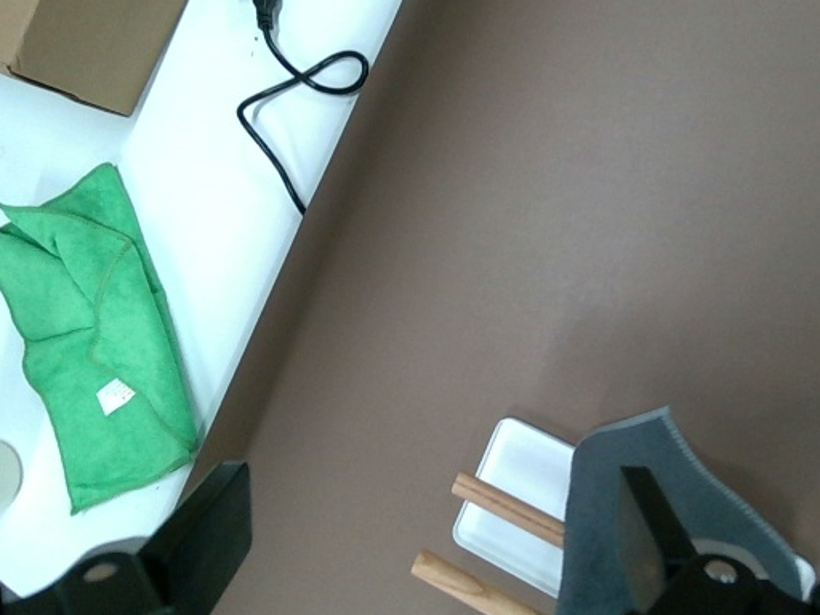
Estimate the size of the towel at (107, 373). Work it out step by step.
Physical span ≈ 27.8 cm
Opposite edges: (48, 202), (147, 485)
Span in the image = √((147 − 48)² + (485 − 202)²) = 300 px
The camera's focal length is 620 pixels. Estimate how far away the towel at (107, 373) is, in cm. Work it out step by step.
Depth = focal length × physical span / span in the image = 620 × 27.8 / 300 = 57.5 cm
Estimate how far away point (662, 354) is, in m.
0.460
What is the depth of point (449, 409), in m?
0.493
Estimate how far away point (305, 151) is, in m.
0.544
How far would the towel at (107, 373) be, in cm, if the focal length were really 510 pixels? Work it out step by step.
Depth = focal length × physical span / span in the image = 510 × 27.8 / 300 = 47.3 cm
